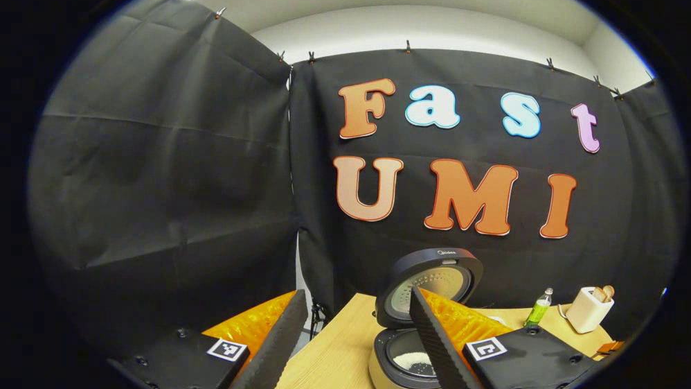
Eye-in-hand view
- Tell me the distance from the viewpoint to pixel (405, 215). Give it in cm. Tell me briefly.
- The estimated depth of pixel (405, 215) from the camera is 85.7cm.
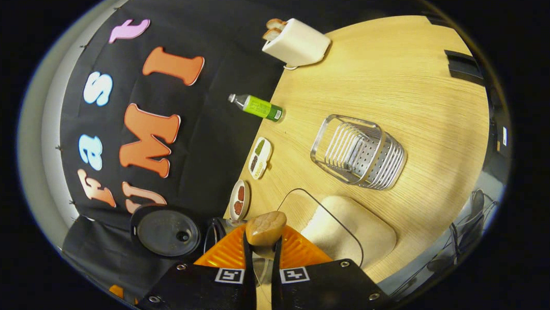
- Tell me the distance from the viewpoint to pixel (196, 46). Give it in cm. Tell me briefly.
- The estimated depth of pixel (196, 46) from the camera is 54.2cm.
